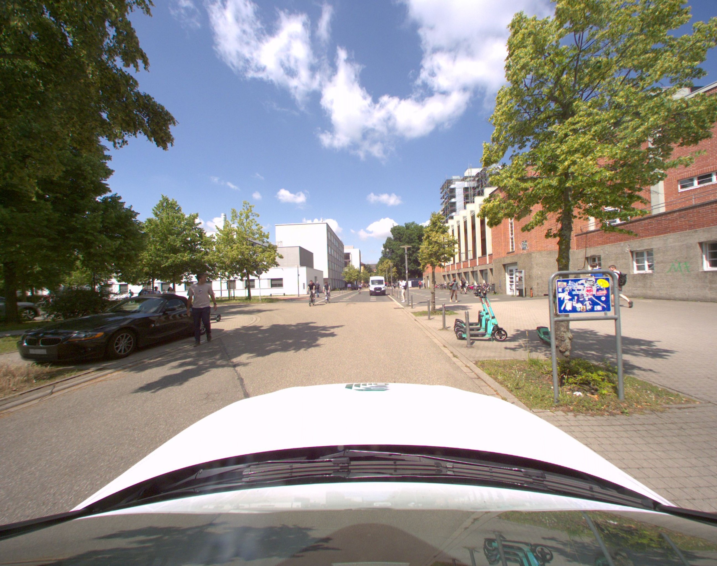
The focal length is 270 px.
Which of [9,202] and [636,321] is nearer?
[636,321]

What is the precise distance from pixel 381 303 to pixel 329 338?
1286 cm

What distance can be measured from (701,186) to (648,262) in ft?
13.6

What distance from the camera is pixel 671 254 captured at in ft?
40.4

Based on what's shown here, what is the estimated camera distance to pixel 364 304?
61.2 feet

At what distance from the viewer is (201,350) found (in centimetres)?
633

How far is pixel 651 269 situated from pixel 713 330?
31.9ft

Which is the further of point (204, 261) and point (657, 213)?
point (204, 261)

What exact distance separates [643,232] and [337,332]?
1632 cm

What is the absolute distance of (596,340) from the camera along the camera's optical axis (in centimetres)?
593

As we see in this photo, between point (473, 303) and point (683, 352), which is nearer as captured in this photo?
point (683, 352)

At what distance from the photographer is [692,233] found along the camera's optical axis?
1147cm

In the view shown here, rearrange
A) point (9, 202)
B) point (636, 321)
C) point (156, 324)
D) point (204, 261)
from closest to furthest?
point (156, 324)
point (636, 321)
point (9, 202)
point (204, 261)

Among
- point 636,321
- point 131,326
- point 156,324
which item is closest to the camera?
point 131,326

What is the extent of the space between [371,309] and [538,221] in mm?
11302

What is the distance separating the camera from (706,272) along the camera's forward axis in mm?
11033

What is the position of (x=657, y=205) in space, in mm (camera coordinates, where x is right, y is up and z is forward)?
(16467, 4204, 15054)

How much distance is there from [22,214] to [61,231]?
156 cm

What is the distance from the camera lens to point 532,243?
715 inches

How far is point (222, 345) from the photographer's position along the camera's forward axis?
679 cm

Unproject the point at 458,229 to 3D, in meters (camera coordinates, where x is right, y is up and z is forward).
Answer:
(15.96, 8.55, 45.00)

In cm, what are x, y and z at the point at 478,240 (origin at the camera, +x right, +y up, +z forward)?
(1407, 498, 3272)

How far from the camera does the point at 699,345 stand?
17.1 ft
